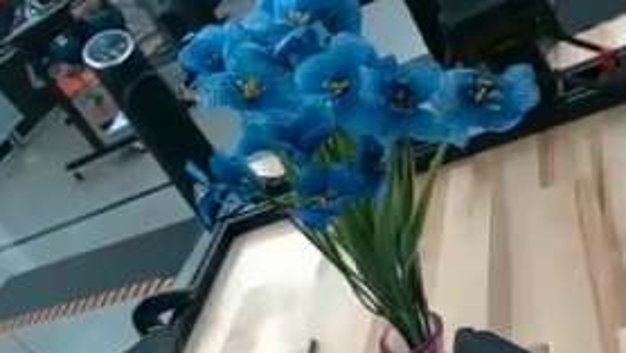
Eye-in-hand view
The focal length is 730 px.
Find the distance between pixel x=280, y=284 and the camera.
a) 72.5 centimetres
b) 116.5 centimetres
a
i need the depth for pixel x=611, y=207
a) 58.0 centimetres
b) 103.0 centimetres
a
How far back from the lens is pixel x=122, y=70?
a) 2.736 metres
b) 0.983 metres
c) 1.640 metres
c
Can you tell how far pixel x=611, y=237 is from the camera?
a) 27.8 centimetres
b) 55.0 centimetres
b
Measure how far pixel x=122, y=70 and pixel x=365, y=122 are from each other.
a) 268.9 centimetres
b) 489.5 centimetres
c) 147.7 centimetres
c
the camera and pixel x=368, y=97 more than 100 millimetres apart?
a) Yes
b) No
a
